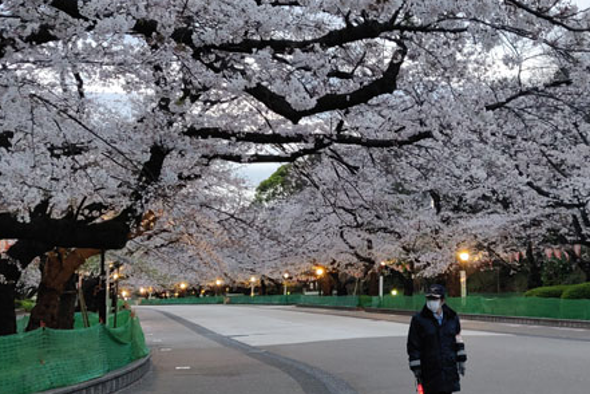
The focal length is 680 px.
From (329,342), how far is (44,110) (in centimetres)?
1385

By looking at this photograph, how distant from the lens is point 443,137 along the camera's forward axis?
12535mm

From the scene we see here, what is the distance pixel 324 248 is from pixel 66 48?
37.7m

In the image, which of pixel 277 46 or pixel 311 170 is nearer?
pixel 277 46

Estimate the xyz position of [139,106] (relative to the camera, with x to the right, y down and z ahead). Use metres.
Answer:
(-3.19, -1.86, 14.14)

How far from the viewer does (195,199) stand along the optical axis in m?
18.0

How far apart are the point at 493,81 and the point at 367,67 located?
4.11 meters

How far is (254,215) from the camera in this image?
24.7 meters

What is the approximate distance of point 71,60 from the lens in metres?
9.47

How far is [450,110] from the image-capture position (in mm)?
11933

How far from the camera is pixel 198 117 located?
13.1m

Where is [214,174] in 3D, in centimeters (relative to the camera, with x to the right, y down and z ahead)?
(-235, -65, 2006)

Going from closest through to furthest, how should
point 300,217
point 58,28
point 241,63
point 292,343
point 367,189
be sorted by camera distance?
point 58,28 < point 241,63 < point 292,343 < point 367,189 < point 300,217

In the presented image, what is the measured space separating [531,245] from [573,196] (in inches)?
284

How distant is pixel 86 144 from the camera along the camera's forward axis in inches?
464

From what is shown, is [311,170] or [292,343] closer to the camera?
[311,170]

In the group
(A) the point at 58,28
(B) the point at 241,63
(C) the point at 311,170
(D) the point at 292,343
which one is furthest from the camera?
(D) the point at 292,343

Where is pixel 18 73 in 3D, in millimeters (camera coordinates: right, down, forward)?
(-4503, -2011, 11217)

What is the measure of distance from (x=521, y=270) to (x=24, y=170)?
131ft

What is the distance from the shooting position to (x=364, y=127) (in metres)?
13.3

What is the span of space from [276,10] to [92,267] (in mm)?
26060

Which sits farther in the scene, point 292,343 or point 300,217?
point 300,217

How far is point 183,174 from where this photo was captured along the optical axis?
13985 mm
